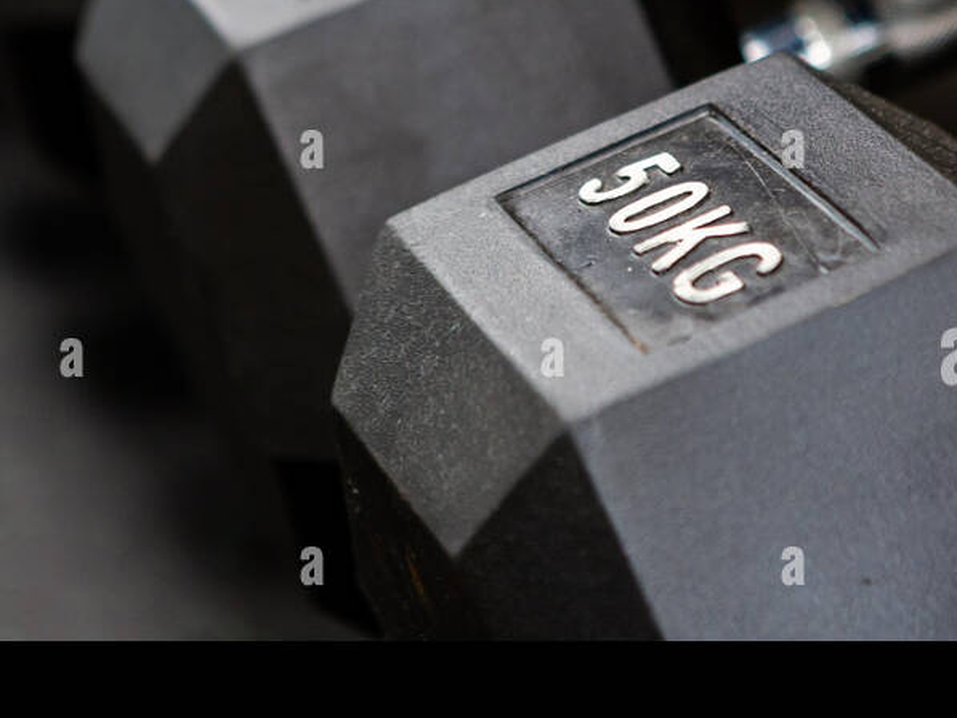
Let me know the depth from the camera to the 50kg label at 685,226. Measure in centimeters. 78.7 centimeters
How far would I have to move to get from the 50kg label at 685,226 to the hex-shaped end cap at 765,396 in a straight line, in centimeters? 5.8 centimeters
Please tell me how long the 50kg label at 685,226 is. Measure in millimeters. 82 millimeters
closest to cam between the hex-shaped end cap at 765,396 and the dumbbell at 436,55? the hex-shaped end cap
